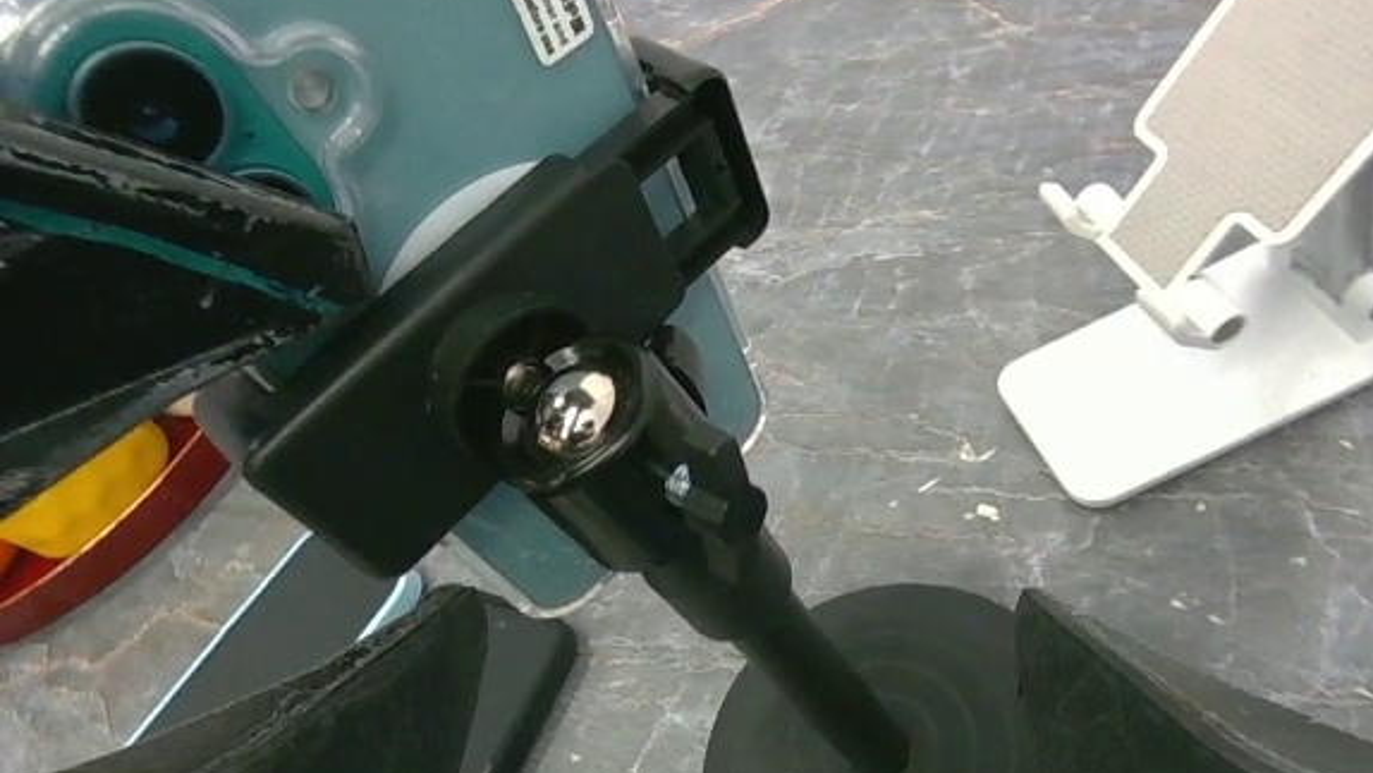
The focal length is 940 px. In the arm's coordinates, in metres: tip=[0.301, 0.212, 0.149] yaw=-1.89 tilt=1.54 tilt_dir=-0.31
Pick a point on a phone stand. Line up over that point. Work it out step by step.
Phone stand: pixel (1357, 8)
Where the gripper would land: (749, 613)
Error right in the image ≈ 0.143 m
Error up in the image ≈ 0.139 m
Image right, in the arm's axes = (cos(yaw), sin(yaw)) = (cos(-1.89), sin(-1.89)) = (-0.314, -0.949)
Image up, in the arm's axes = (-sin(yaw), cos(yaw)) = (0.949, -0.314)
Move = error right * image right + error up * image up = 0.143 * (-0.314, -0.949) + 0.139 * (0.949, -0.314) = (0.087, -0.179) m
Goal = tip + move = (0.301, 0.212) + (0.087, -0.179) = (0.388, 0.033) m
Distance to move = sqrt(0.087^2 + (-0.179)^2) = 0.199 m
Already lined up (within 0.02 m)? 0.199 >= 0.02, so no
